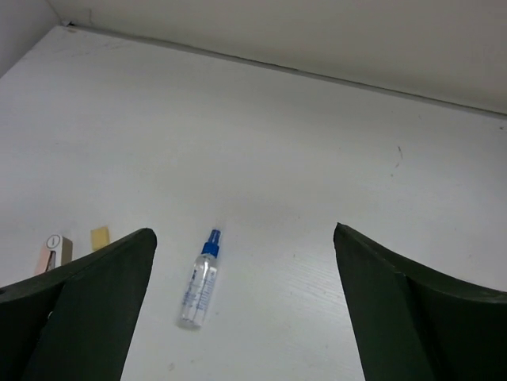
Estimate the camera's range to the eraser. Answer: Maybe 46.5cm.
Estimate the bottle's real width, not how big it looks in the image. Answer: Around 3.4cm across.
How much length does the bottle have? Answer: My estimate is 13.7cm.
